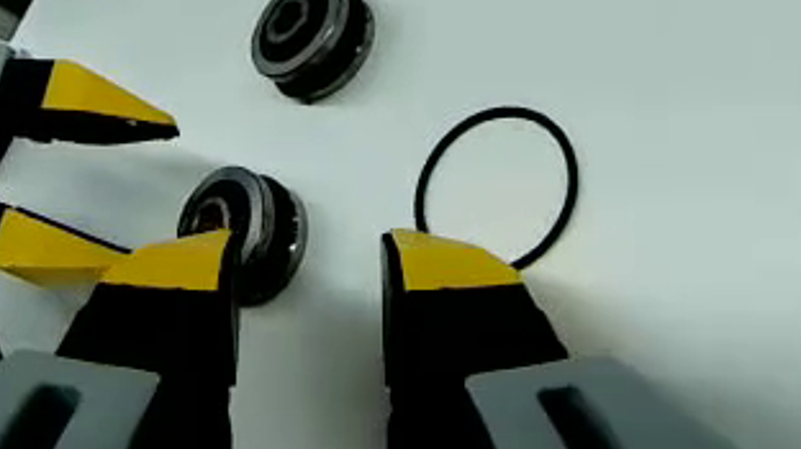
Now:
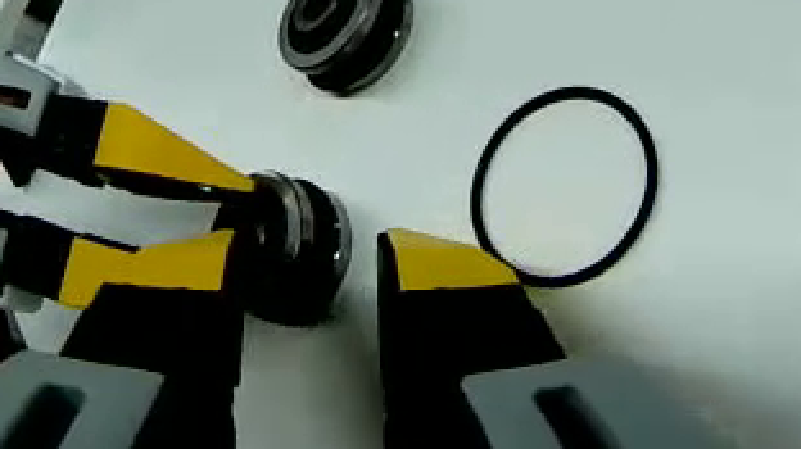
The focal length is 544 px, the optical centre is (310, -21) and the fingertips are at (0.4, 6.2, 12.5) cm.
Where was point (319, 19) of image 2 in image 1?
[289, 32]
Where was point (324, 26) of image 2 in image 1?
[293, 39]
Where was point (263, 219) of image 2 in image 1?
[233, 209]
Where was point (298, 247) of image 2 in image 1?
[262, 239]
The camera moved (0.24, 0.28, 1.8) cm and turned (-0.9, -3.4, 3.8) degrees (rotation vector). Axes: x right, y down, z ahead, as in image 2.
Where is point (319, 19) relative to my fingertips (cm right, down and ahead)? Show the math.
In image 1: (289, 32)
Lens distortion: small
With the camera's turn undone = (289, 32) rotated by (0.9, 3.4, -3.8) degrees = (325, 24)
Parallax in x = 325 - 319 = 6 px, too small to triangulate
Estimated depth: about 15.8 cm
Right of the camera = (x - centre x) * depth / focal length = (319 - 310) * 15.8 / 544 = 0.3 cm
Down from the camera = (y - centre y) * depth / focal length = (19 - (-21)) * 15.8 / 544 = 1.2 cm
Offset = (right, down, depth) - fingertips = (0.3, 1.2, 15.8) - (0.4, 6.2, 12.5) = (-0.1, -5.0, 3.3) cm
Would the fingertips close on that exact spot? no
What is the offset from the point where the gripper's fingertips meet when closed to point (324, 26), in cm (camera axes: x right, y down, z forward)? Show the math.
In image 1: (293, 39)
Lens distortion: small
With the camera's turn undone = (293, 39) rotated by (0.9, 3.4, -3.8) degrees = (329, 30)
Parallax in x = 329 - 324 = 5 px, too small to triangulate
Estimated depth: about 15.6 cm
Right of the camera = (x - centre x) * depth / focal length = (324 - 310) * 15.6 / 544 = 0.4 cm
Down from the camera = (y - centre y) * depth / focal length = (26 - (-21)) * 15.6 / 544 = 1.3 cm
Offset = (right, down, depth) - fingertips = (0.4, 1.3, 15.6) - (0.4, 6.2, 12.5) = (0.0, -4.9, 3.1) cm
Would the fingertips close on that exact spot? no
